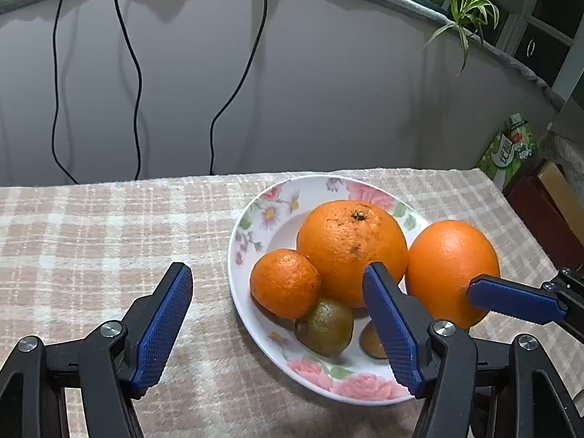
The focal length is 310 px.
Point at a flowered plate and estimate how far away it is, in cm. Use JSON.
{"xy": [352, 377], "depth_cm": 14.0}
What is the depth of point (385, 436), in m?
0.131
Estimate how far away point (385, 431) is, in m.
0.134
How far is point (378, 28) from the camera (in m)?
0.396
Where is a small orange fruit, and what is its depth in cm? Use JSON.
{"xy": [284, 282], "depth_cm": 14.4}
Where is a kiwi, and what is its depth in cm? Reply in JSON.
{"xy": [324, 330], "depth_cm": 15.0}
